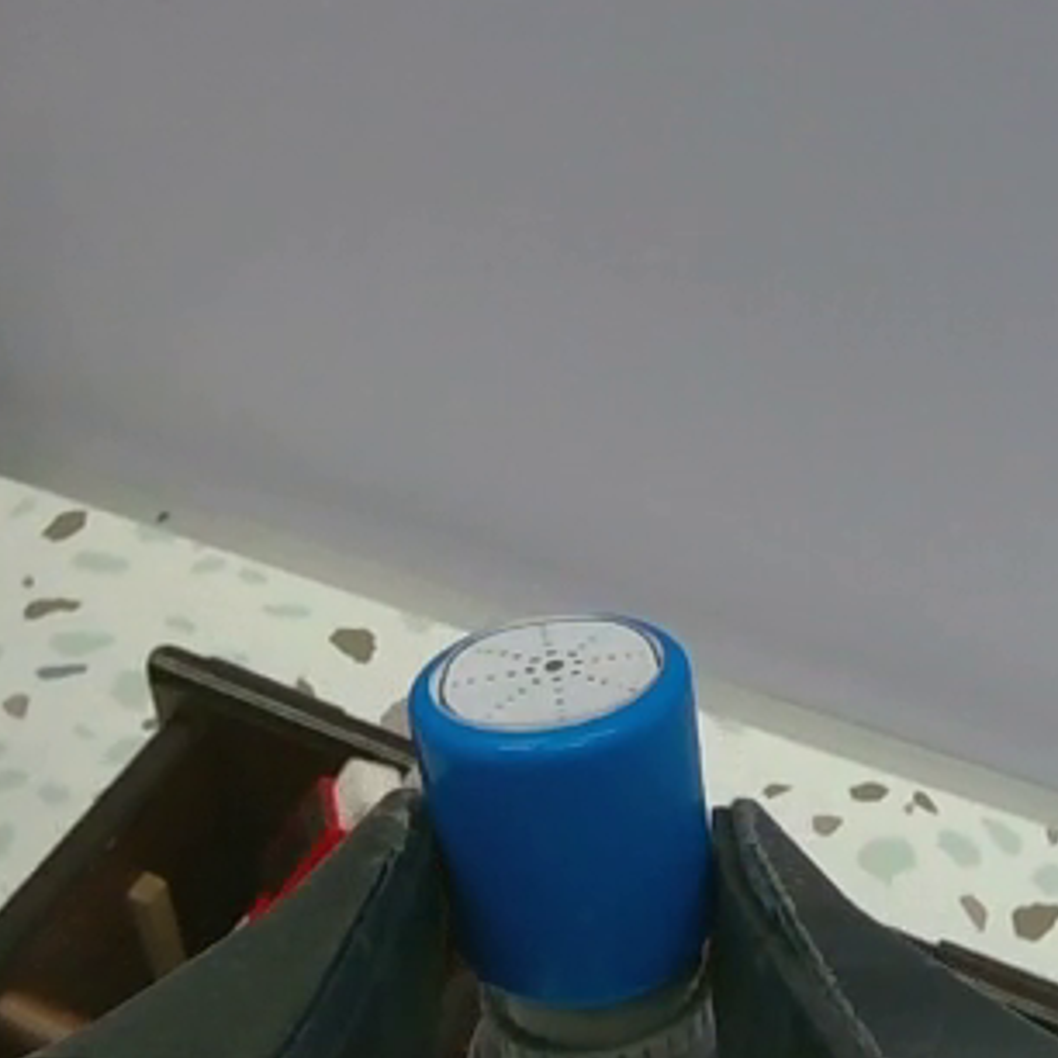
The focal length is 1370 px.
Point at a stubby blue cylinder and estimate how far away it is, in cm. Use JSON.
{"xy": [554, 727], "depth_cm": 12.5}
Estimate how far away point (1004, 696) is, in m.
0.48
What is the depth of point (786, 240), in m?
0.40
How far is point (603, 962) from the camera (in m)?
0.13
